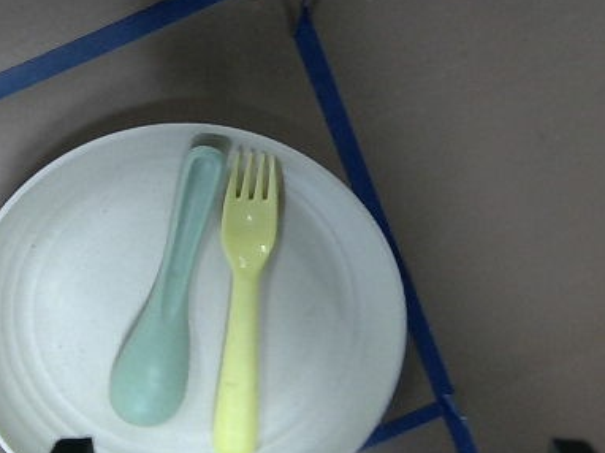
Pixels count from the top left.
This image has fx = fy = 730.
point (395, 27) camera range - 30.3 cm
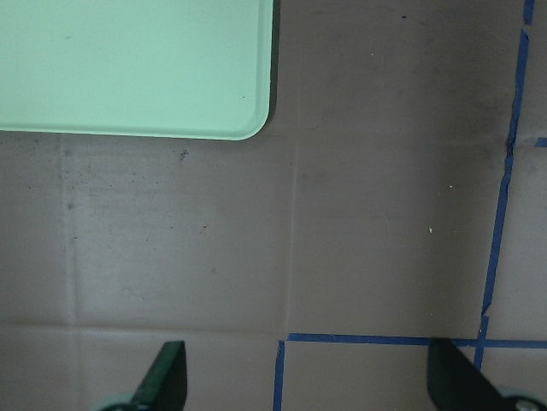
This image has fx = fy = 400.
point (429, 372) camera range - 14.4 cm
